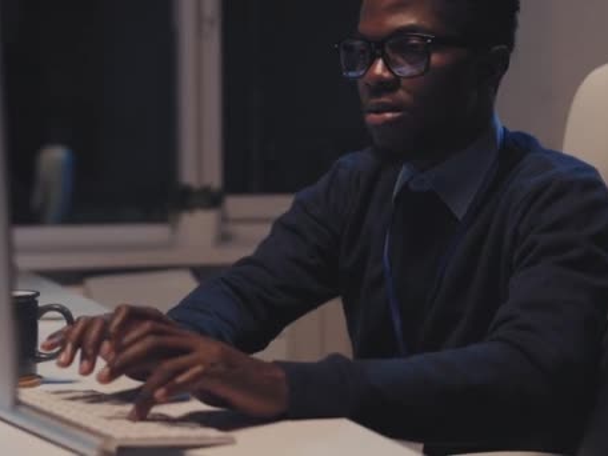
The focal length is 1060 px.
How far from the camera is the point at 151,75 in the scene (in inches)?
127

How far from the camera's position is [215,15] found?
2992 millimetres

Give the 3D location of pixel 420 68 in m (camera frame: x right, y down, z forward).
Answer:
(0.15, -0.21, 1.37)

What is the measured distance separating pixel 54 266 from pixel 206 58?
72 cm

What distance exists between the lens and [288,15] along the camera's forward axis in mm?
3187

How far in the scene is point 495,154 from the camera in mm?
1428

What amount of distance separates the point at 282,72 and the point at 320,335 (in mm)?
826

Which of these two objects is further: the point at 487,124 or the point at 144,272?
the point at 144,272

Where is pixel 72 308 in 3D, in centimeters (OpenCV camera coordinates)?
(-35, 12, 160)

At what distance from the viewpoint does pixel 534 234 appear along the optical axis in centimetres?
125

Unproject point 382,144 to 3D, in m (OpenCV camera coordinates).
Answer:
(0.10, -0.11, 1.43)

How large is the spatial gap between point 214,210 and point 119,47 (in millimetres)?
806

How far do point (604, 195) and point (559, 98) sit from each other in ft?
4.41

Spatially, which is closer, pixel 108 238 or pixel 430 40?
pixel 430 40

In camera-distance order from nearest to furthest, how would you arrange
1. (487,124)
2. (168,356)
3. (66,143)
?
(168,356) < (487,124) < (66,143)

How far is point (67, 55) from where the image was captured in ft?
12.5

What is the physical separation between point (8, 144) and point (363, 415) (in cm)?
46

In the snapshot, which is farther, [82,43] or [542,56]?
[82,43]

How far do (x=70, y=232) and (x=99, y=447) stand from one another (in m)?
2.32

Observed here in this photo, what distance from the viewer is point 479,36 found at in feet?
4.65

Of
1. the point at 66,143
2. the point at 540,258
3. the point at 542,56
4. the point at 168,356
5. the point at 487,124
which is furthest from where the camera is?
the point at 66,143

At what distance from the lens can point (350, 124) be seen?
3.21 meters

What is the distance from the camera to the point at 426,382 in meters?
1.04
